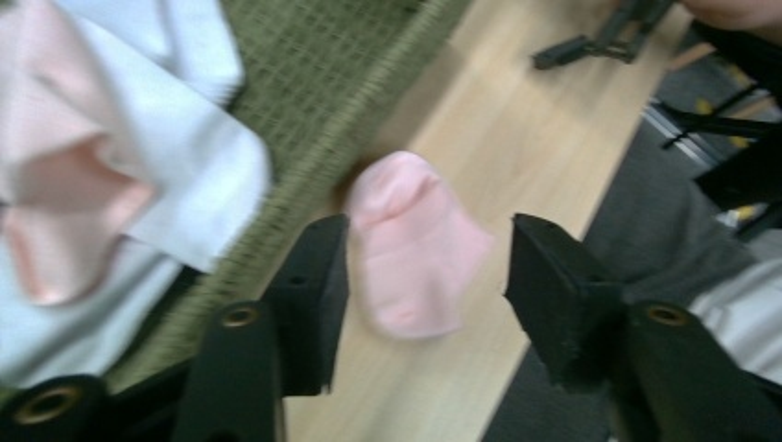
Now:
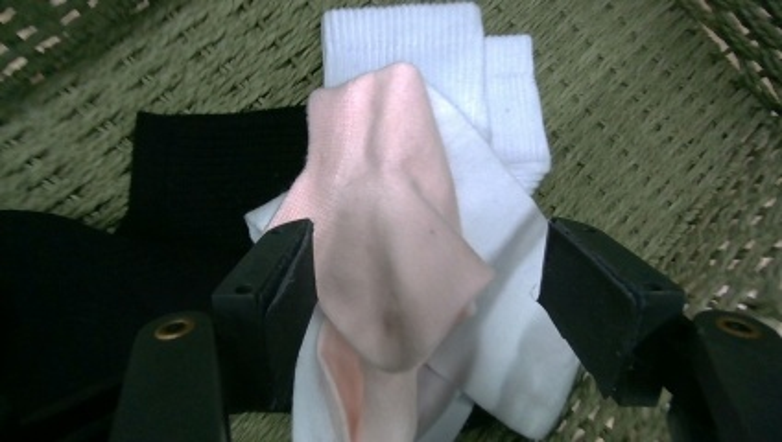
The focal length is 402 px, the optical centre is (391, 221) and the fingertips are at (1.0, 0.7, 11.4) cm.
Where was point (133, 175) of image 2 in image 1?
out of view
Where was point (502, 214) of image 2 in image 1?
[182, 115]
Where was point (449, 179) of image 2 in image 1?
[104, 83]
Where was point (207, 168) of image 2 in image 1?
out of view
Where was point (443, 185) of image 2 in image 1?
[86, 81]
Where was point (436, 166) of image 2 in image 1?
[73, 67]
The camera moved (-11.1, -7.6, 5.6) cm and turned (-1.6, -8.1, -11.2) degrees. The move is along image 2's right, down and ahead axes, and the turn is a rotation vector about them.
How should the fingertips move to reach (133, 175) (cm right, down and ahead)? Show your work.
Same point in image 1: out of view, so can't triangulate
Depth by eye ≈ 15.3 cm
Right of the camera = (x − centre x) × depth / focal length = (133 − 391) × 15.3 / 402 = -9.8 cm
Down from the camera = (y − centre y) × depth / focal length = (175 − 221) × 15.3 / 402 = -1.8 cm
Offset = (right, down, depth) − fingertips = (-9.8, -1.8, 15.3) − (1.0, 0.7, 11.4) = (-10.8, -2.5, 3.9) cm
If I closed now, would that point be between the fingertips? no
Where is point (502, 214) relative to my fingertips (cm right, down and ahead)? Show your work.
Same point in image 1: (182, 115)
Lens distortion: small
With the camera's turn undone = (182, 115) rotated by (1.6, 8.1, 11.2) degrees = (272, 78)
Disparity in x = 272 − 502 = -230 px
Pixels from centre = 272 − 391 = -119 px
Depth = (focal length × move right − pixels from centre × move ahead) / disparity = (402 × (-11.1) − (-119) × 5.6) / (-230) = (-4462.2 − (-666.4)) / (-230) = -3795.8 / (-230) = 16.5 cm
Right of the camera = (x − centre x) × depth / focal length = (502 − 391) × 16.5 / 402 = 4.6 cm
Down from the camera = (y − centre y) × depth / focal length = (214 − 221) × 16.5 / 402 = -0.3 cm
Offset = (right, down, depth) − fingertips = (4.6, -0.3, 16.5) − (1.0, 0.7, 11.4) = (3.6, -1.0, 5.1) cm
If I closed now, would that point be between the fingertips? no
